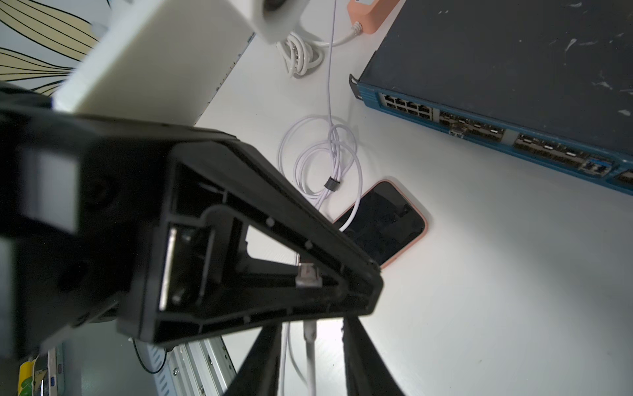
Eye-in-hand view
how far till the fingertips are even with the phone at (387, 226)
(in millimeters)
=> 144
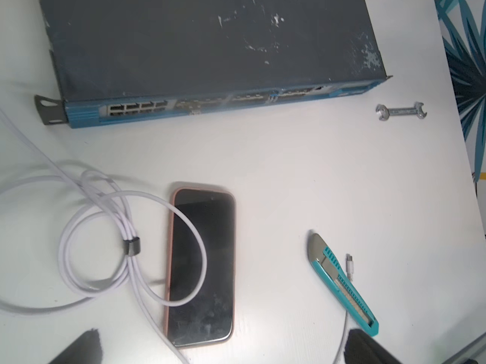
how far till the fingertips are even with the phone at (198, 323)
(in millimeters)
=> 110
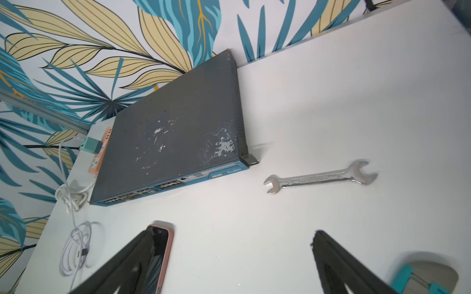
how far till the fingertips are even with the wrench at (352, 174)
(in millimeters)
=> 126
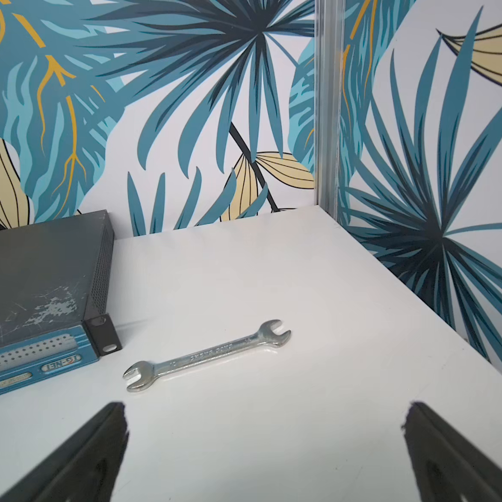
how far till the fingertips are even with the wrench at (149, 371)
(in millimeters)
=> 119
